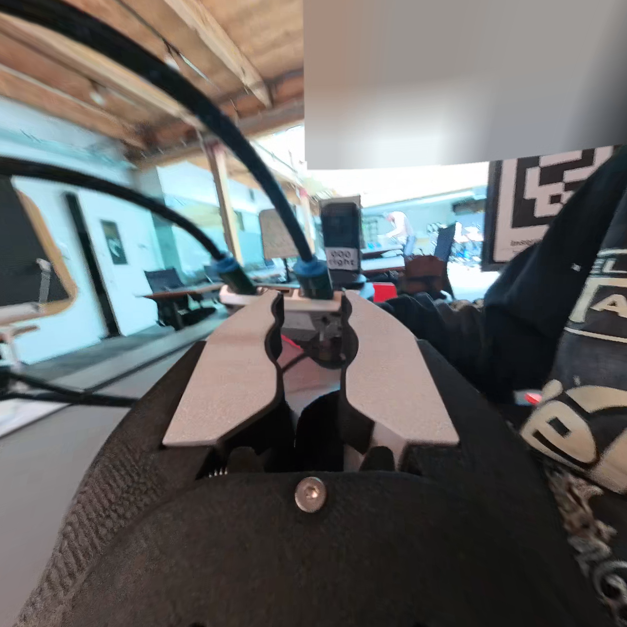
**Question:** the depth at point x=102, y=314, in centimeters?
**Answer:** 445.0 cm

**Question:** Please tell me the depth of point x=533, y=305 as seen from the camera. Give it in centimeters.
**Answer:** 29.3 cm

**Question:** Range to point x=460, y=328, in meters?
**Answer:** 0.348 m

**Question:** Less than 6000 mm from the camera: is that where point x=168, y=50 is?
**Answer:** Yes

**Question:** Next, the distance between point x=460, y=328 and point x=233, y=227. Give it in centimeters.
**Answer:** 509.7 cm

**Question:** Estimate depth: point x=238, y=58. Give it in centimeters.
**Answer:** 316.3 cm

